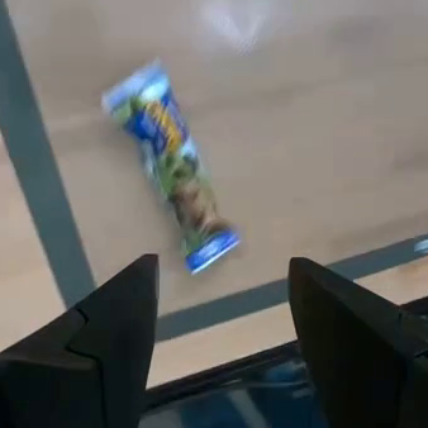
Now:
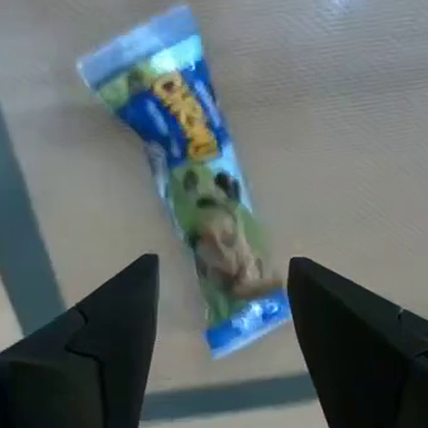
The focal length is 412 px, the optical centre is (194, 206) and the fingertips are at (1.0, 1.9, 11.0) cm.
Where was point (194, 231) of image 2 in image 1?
[173, 192]
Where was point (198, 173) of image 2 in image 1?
[173, 156]
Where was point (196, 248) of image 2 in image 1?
[176, 203]
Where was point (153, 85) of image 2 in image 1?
[145, 106]
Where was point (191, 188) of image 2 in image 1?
[170, 165]
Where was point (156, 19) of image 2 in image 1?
[145, 67]
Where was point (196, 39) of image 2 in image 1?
[166, 77]
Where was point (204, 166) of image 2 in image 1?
[177, 151]
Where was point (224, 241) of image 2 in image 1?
[191, 196]
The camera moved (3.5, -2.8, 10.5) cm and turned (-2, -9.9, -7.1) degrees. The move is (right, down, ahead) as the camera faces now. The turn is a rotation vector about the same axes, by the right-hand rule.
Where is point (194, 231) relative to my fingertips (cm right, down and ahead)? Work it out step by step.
Same point in image 1: (173, 192)
Lens distortion: small
Without the rotation = (173, 192) rotated by (2, 9.9, 7.1) degrees = (247, 179)
Disparity in x = 247 - 194 = 53 px
Pixels from centre = 247 - 194 = 53 px
Depth = (focal length * move right - pixels from centre * move ahead) / disparity = (412 * 3.5 - 53 * 10.5) / 53 = (1442 - 556.5) / 53 = 885.5 / 53 = 16.7 cm
Right of the camera = (x - centre x) * depth / focal length = (194 - 194) * 16.7 / 412 = 0.0 cm
Down from the camera = (y - centre y) * depth / focal length = (231 - 206) * 16.7 / 412 = 1.0 cm
From the fingertips = (right, down, depth) - fingertips = (0.0, 1.0, 16.7) - (1.0, 1.9, 11.0) = (-1.0, -0.9, 5.7) cm
Between the fingers? no
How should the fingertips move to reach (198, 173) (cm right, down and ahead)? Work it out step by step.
Same point in image 1: (173, 156)
Lens distortion: small
Without the rotation = (173, 156) rotated by (2, 9.9, 7.1) degrees = (252, 143)
Disparity in x = 252 - 198 = 54 px
Pixels from centre = 252 - 194 = 58 px
Depth = (focal length * move right - pixels from centre * move ahead) / disparity = (412 * 3.5 - 58 * 10.5) / 54 = (1442 - 609) / 54 = 833 / 54 = 15.4 cm
Right of the camera = (x - centre x) * depth / focal length = (198 - 194) * 15.4 / 412 = 0.1 cm
Down from the camera = (y - centre y) * depth / focal length = (173 - 206) * 15.4 / 412 = -1.2 cm
From the fingertips = (right, down, depth) - fingertips = (0.1, -1.2, 15.4) - (1.0, 1.9, 11.0) = (-0.9, -3.1, 4.4) cm
Between the fingers? no
